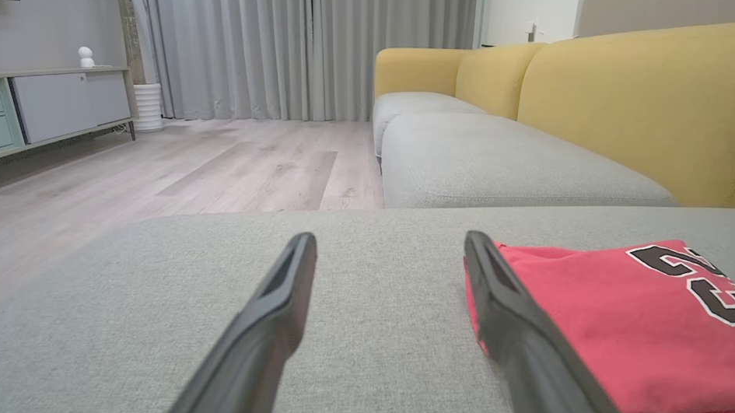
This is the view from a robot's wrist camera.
Given the surface at (26, 245) and the surface at (232, 139), return the one farther from the camera. Answer: surface at (232, 139)
Measure the straight-line distance from the surface at (324, 223) to the surface at (138, 352). (in m) Number only. Answer: 0.24
Give the depth of the surface at (138, 352) relative to the camera. (in m) Number only. Answer: 0.26
The surface at (27, 15) and the surface at (690, 386): which is further from the camera? Answer: surface at (27, 15)
Let me know the depth of the surface at (324, 223). (in m) Number only. Answer: 0.46
Taking 0.9 m as the threshold, is the surface at (57, 225) beyond it from the camera? Answer: Yes
